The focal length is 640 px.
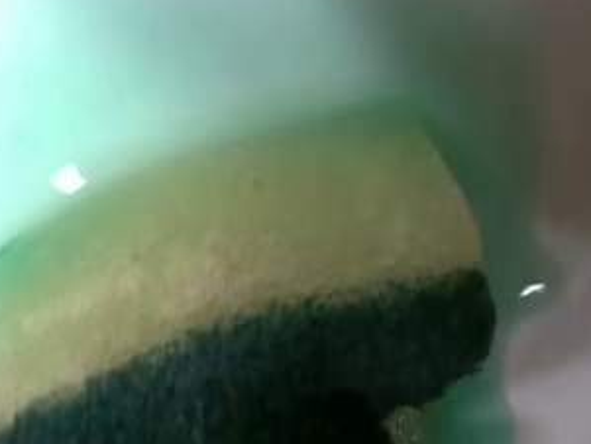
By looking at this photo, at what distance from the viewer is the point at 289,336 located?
7.4 cm

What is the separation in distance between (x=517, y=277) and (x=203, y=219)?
4.9 cm

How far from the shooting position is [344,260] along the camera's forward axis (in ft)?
0.246

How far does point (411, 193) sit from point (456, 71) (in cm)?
1.6

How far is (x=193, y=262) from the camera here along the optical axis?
0.240 ft

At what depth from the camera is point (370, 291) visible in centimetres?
7.5

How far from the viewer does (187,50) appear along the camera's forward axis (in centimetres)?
7.0

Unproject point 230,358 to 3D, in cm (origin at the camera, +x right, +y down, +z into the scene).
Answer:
(-0.7, 1.6, 7.4)

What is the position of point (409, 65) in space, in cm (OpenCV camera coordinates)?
(1.3, -1.8, 7.5)

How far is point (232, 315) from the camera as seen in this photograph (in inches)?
2.88

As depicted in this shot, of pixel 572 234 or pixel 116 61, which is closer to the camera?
pixel 116 61

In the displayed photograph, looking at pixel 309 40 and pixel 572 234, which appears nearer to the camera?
pixel 309 40

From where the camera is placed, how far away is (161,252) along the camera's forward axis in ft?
0.241

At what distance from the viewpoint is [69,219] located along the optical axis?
2.96 inches

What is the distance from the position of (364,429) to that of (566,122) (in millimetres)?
49

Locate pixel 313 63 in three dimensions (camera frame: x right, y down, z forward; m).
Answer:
(0.002, -0.018, 0.073)

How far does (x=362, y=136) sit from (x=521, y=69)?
21 millimetres

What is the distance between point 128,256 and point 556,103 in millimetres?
57

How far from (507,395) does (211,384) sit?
54 mm

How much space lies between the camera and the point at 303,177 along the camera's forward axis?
0.076 metres
